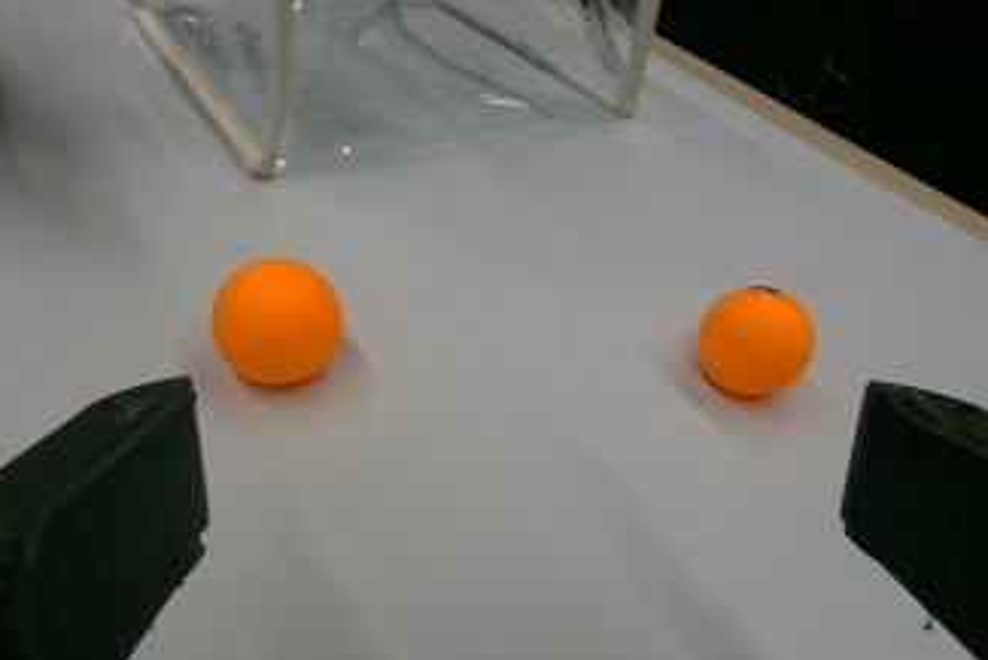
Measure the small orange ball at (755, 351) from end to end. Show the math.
True size ≈ 3.9 cm
Edges: (755, 287), (755, 396)
Size in the image = 396 − 287 = 109 px
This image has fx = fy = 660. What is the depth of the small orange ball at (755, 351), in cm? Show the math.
Distance = focal length × true size ÷ size in the image = 660 × 3.9 ÷ 109 = 23.6 cm
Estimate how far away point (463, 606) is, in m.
0.172
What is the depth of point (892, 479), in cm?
8.1
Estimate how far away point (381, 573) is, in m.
0.175
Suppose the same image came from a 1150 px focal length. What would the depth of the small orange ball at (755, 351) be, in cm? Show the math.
Distance = focal length × true size ÷ size in the image = 1150 × 3.9 ÷ 109 = 41.1 cm
